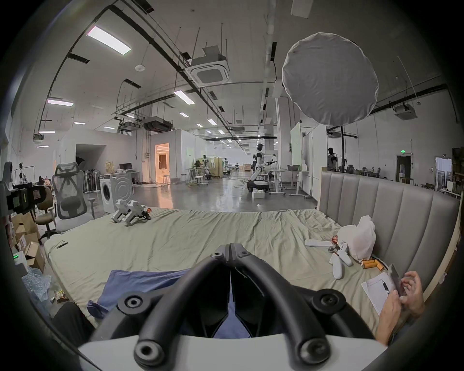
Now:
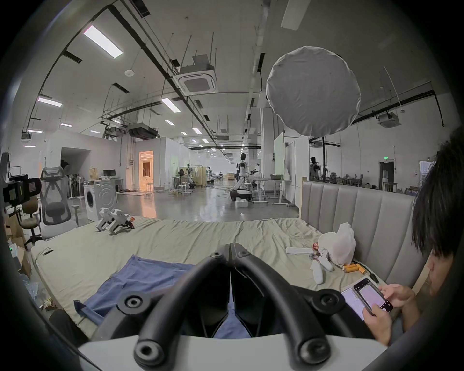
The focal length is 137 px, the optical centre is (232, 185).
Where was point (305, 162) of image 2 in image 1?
[322, 153]
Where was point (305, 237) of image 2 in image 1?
[324, 229]
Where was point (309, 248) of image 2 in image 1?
[328, 241]
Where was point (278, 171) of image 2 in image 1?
[295, 162]
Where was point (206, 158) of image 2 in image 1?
[221, 149]
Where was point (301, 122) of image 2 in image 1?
[320, 110]
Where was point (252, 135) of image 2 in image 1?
[268, 125]
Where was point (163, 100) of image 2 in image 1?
[176, 92]
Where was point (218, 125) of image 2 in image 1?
[233, 116]
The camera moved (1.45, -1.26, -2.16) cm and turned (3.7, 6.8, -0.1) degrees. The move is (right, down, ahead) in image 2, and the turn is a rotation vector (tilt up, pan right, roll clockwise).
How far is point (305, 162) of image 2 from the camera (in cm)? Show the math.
Same point in image 1: (322, 153)
Lens distortion: too large to triangulate
Estimated depth ≈ 266.4 cm
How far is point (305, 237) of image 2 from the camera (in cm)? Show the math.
Same point in image 1: (324, 229)
Lens distortion: too large to triangulate
Estimated depth ≈ 77.6 cm
